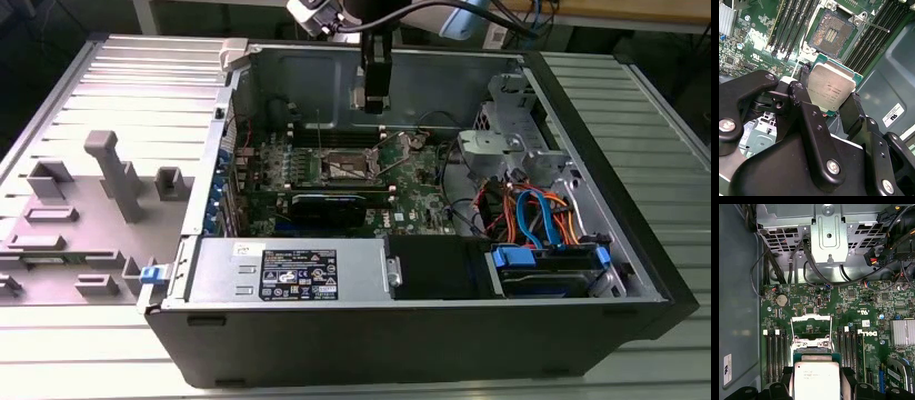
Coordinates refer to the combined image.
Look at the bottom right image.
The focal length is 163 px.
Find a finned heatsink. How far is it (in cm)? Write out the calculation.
Pixel: (905, 332)
Opposite edges: (905, 319), (906, 346)
Size in pixels = sqrt((906 - 905)**2 + (346 - 319)**2) = 27 px
Physical size ~ 4.3 cm
Distance from the camera = focal length * physical size / size in pixels = 163 * 4.3 / 27 = 26.0 cm
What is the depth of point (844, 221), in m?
0.22
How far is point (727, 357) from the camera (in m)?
0.18
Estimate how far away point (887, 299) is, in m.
0.28
